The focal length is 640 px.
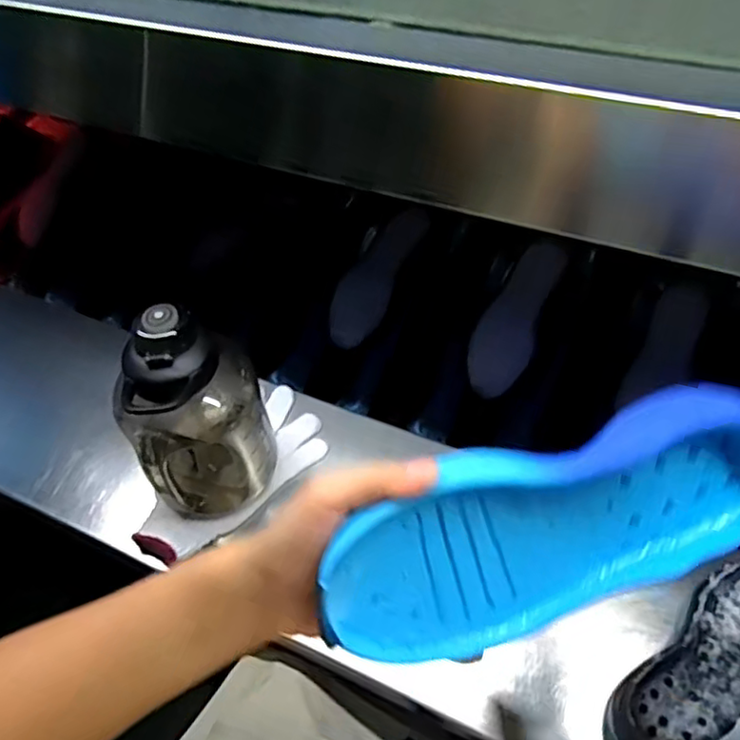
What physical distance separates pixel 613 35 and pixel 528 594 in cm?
32.2

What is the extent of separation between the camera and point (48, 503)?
2.224ft

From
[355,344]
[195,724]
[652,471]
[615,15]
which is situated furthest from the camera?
[355,344]

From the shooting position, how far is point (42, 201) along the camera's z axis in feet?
3.350

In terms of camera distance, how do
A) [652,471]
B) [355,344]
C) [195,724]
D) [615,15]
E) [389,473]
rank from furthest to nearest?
[355,344]
[195,724]
[615,15]
[652,471]
[389,473]

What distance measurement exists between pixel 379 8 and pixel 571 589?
37.4cm

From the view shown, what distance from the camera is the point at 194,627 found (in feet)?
0.975

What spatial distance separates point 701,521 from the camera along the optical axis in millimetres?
327

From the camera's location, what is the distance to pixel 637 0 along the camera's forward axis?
0.401 meters

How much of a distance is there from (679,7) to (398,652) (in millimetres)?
412

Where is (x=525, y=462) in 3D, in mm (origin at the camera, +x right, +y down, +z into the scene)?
(75, 44, 309)

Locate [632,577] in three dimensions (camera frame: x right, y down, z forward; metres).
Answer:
(0.130, 0.103, 0.324)

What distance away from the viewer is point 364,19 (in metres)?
0.408

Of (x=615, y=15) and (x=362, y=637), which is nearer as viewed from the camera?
(x=362, y=637)

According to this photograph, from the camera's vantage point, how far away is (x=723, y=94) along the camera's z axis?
33.3 cm

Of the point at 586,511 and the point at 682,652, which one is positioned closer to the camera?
the point at 586,511

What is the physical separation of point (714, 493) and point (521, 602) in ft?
0.369

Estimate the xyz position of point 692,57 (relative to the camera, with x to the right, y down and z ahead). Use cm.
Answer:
(18.1, -17.5, 35.2)

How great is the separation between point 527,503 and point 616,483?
4.6cm

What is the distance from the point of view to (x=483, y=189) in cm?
67.6

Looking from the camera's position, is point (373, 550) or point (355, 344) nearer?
point (373, 550)

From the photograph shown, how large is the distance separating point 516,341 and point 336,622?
552mm

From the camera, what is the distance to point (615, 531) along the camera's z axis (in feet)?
1.053
